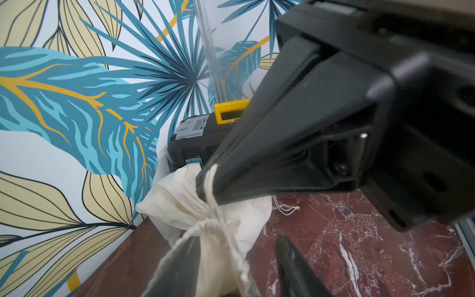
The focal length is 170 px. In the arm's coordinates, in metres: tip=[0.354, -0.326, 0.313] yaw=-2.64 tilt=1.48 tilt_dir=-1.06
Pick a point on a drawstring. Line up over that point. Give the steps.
Drawstring: pixel (208, 179)
Where the gripper would land: (237, 242)
Offset right in the image ≈ -0.007 m
Offset up in the image ≈ 0.005 m
Image right, in the arm's axes = (cos(yaw), sin(yaw)) = (cos(-2.64), sin(-2.64)) = (-0.877, -0.481)
Image up, in the arm's axes = (-sin(yaw), cos(yaw)) = (0.481, -0.877)
Move = offset right × image right + offset up × image up = -0.007 × (-0.877, -0.481) + 0.005 × (0.481, -0.877) = (0.009, -0.001) m
New position = tip + move = (0.354, -0.326) + (0.009, -0.001) = (0.363, -0.327) m
Distance to move = √(0.009² + (-0.001)²) = 0.009 m
Already lined up (within 0.02 m)? 0.009 < 0.02, so yes
